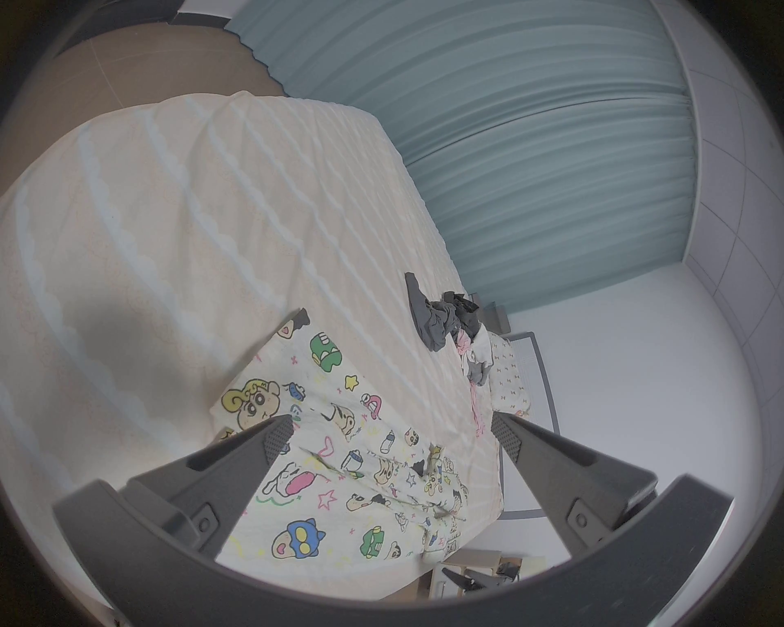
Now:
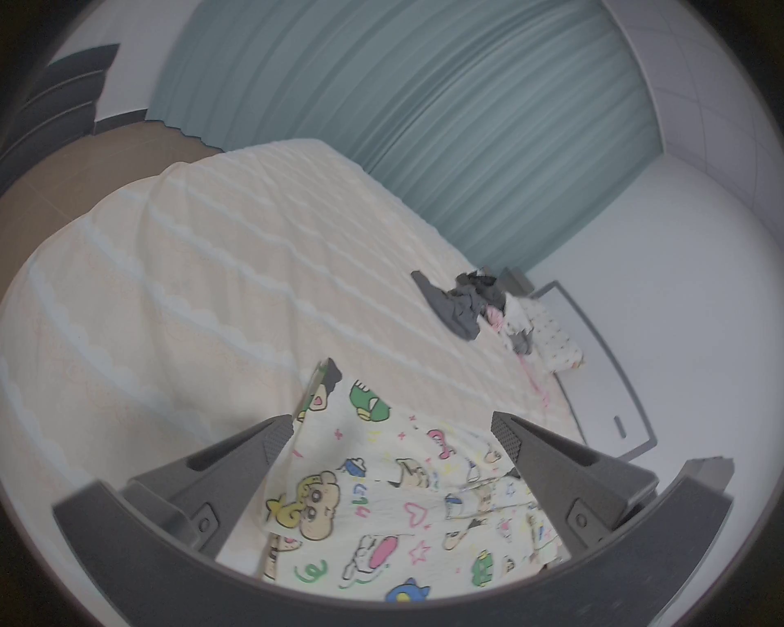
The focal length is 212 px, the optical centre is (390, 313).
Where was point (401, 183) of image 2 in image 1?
[429, 188]
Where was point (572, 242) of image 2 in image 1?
[561, 305]
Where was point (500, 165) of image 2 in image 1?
[526, 211]
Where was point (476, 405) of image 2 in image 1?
[415, 406]
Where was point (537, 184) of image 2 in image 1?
[552, 242]
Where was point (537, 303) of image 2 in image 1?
[507, 345]
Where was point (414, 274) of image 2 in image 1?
[407, 275]
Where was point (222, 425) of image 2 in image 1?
[213, 334]
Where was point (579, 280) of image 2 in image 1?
[552, 340]
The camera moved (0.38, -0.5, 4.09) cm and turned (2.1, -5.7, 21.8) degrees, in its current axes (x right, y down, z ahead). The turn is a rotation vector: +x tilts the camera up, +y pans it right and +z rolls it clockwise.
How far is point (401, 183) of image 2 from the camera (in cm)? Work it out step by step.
Match in image 1: (429, 188)
Lens distortion: too large to triangulate
Estimated depth ≈ 124.4 cm
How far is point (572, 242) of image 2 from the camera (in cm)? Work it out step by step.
Match in image 1: (561, 305)
Lens distortion: too large to triangulate
Estimated depth ≈ 153.3 cm
